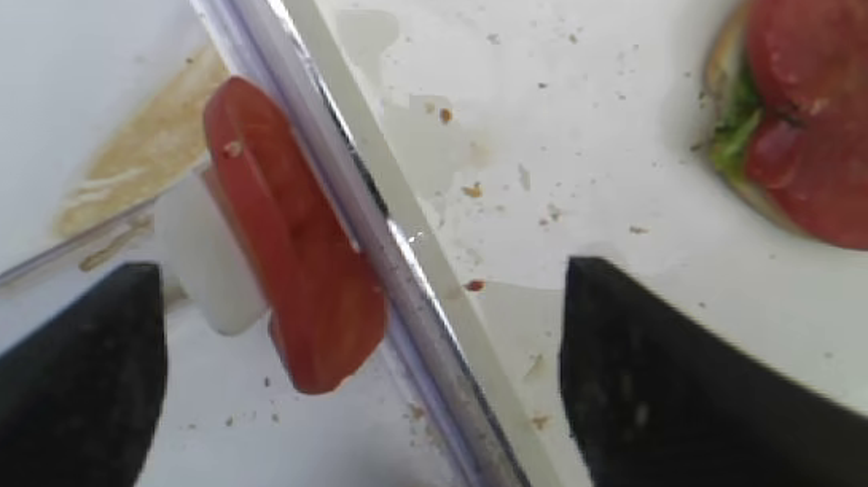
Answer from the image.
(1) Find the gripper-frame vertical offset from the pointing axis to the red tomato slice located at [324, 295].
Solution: Move the gripper 0.044 m down.
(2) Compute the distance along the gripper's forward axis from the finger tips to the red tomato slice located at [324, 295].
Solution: Still 0.074 m.
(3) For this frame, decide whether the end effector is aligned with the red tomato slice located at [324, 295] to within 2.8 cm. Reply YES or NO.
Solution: NO
